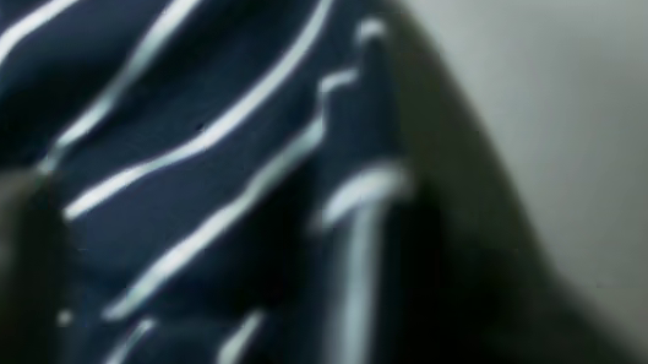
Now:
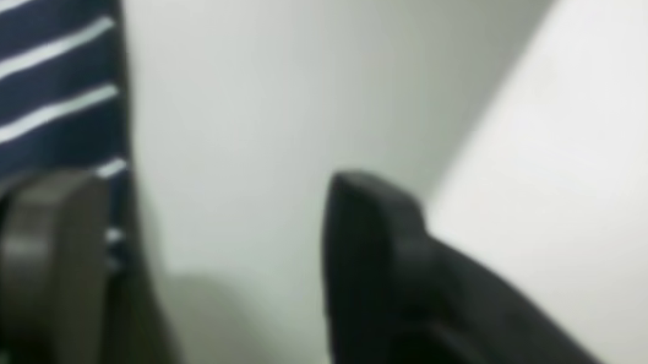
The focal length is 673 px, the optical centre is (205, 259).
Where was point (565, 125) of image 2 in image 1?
out of view
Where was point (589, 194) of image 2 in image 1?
out of view
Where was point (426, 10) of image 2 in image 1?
out of view
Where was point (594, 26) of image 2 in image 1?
out of view
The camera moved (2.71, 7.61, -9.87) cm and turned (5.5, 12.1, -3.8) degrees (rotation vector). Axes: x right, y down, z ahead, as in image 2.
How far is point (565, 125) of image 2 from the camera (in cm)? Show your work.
In image 1: out of view, so can't triangulate
Estimated depth ~ 17.0 cm
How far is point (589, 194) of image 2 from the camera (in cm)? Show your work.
In image 1: out of view, so can't triangulate
Estimated depth ~ 16.4 cm
